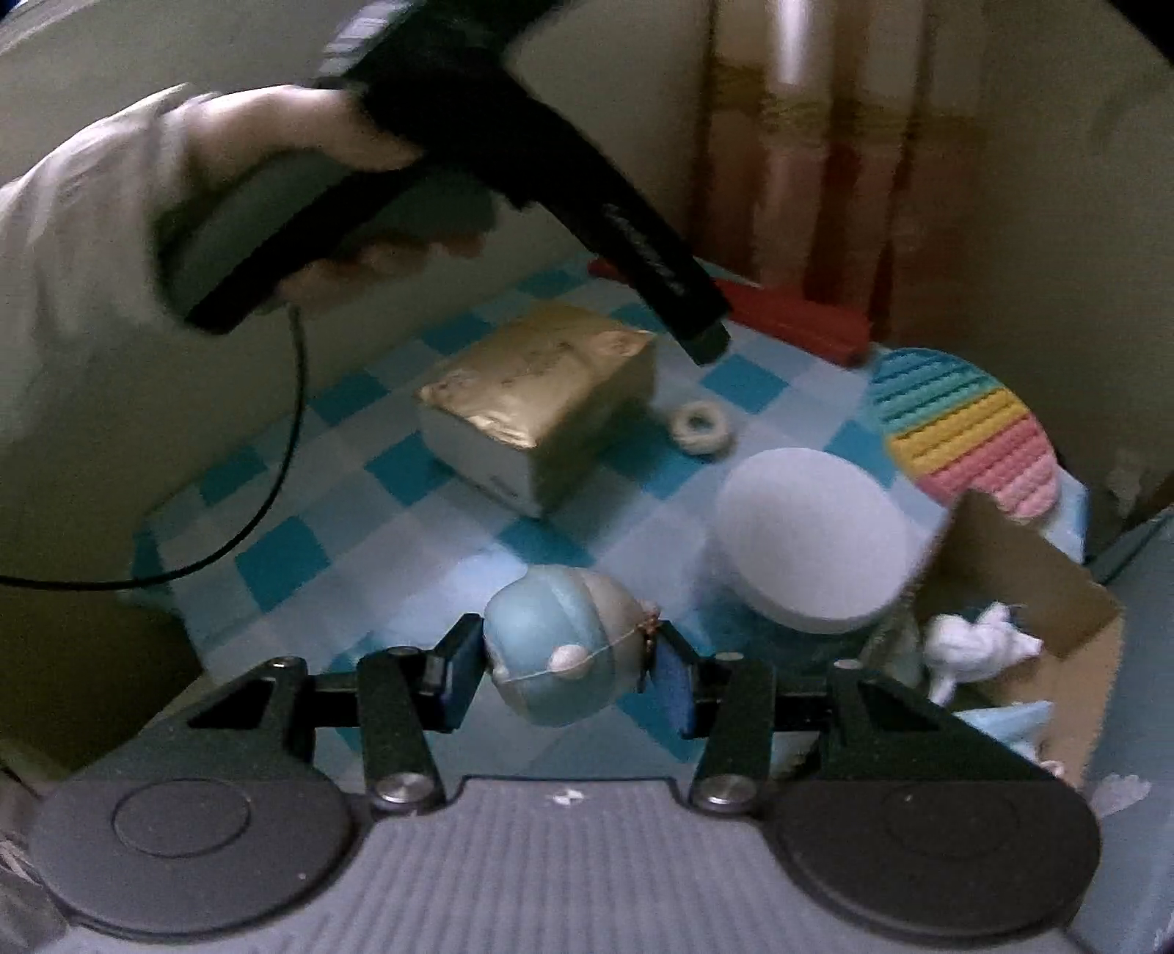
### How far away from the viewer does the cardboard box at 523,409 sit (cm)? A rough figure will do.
Depth: 29 centimetres.

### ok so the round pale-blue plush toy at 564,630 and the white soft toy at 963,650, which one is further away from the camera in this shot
It would be the white soft toy.

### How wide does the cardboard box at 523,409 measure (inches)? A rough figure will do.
It measures about 5 inches.

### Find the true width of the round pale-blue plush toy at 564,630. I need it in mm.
I'd say 42 millimetres.

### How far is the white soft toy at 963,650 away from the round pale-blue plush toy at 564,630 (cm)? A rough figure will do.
The distance is about 21 centimetres.

